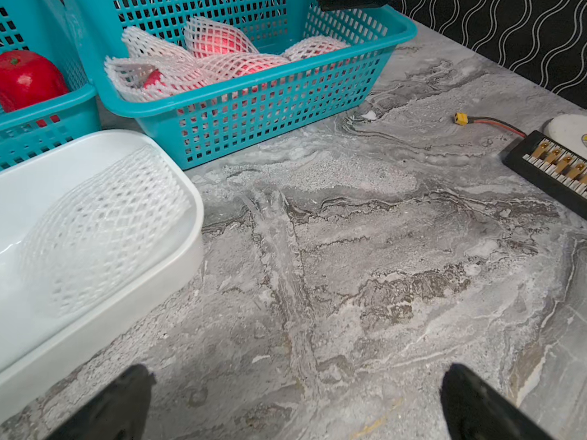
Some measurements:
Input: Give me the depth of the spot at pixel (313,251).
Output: About 30 centimeters.
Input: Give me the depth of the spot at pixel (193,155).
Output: About 33 centimeters.
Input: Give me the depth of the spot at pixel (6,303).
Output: About 26 centimeters.
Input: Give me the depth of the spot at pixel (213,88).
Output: About 26 centimeters.
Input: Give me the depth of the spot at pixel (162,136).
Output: About 29 centimeters.
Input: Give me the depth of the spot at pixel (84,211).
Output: About 26 centimeters.
